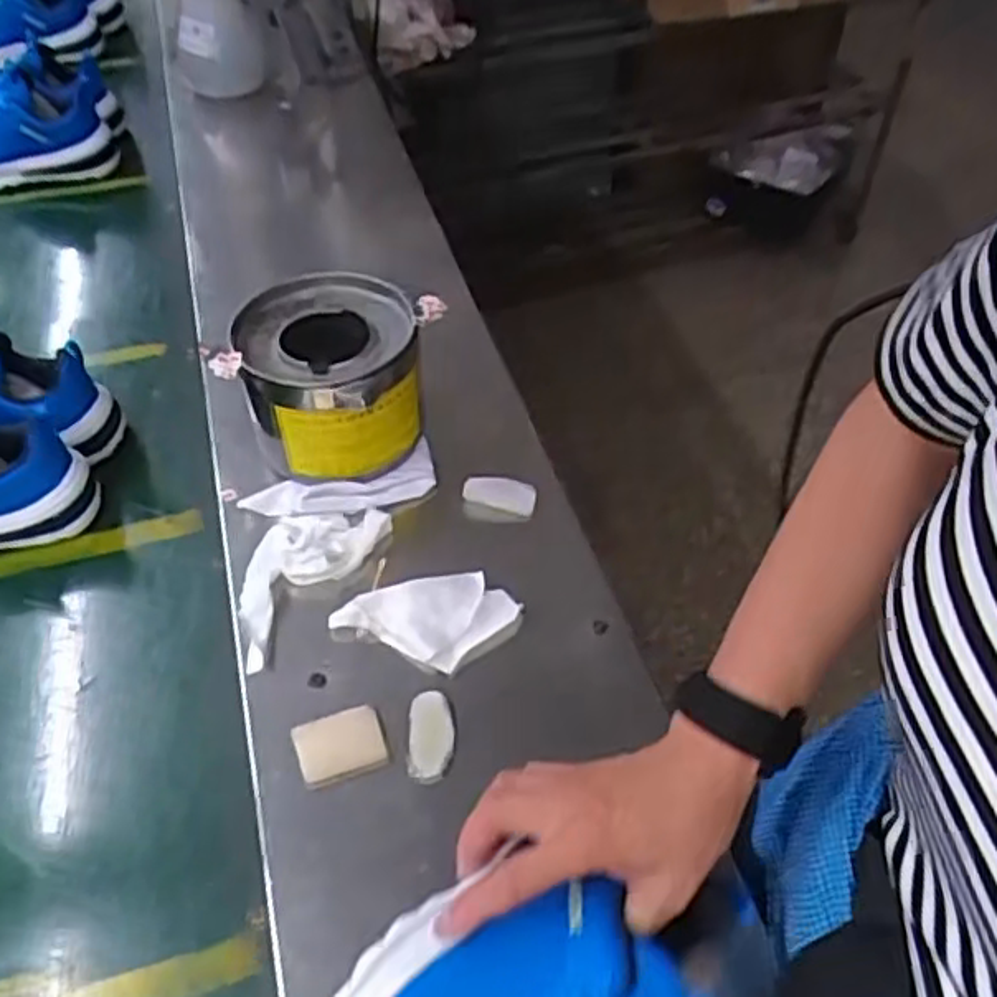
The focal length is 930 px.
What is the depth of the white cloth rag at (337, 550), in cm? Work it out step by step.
Opposite edges: (424, 438), (242, 628)
Real size: about 20.4 cm
Size in the image = sqrt((424 - 242)^2 + (628 - 438)^2) = 263 px
Depth = focal length * real size / size in the image = 930 * 20.4 / 263 = 72.1 cm
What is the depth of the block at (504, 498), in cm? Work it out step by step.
Opposite edges: (461, 496), (536, 500)
Real size: about 6.0 cm
Size in the image = sqrt((536 - 461)^2 + (500 - 496)^2) = 75 px
Depth = focal length * real size / size in the image = 930 * 6.0 / 75 = 74.4 cm
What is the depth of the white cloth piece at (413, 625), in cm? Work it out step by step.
Opposite edges: (329, 630), (523, 607)
Real size: about 14.1 cm
Size in the image = sqrt((523 - 329)^2 + (630 - 607)^2) = 195 px
Depth = focal length * real size / size in the image = 930 * 14.1 / 195 = 67.2 cm
